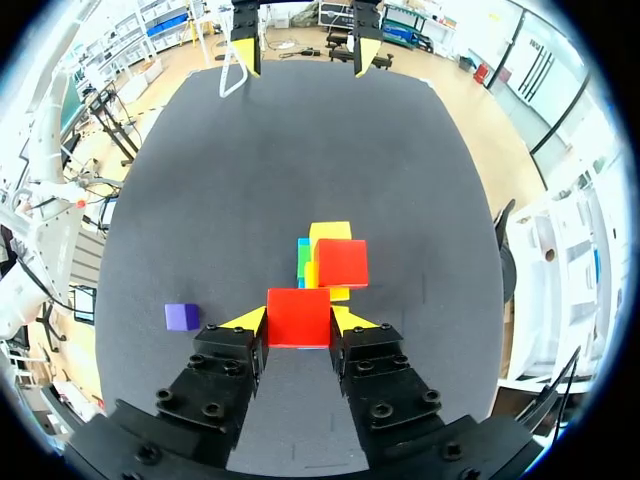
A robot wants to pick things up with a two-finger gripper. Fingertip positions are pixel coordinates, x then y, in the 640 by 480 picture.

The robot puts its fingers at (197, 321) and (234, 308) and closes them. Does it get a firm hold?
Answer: No

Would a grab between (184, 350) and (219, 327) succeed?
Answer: No

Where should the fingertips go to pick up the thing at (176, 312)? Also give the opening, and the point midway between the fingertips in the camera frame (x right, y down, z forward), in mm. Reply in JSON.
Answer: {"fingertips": [[162, 310], [213, 325]], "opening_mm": 74, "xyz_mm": [-142, 100, 206]}

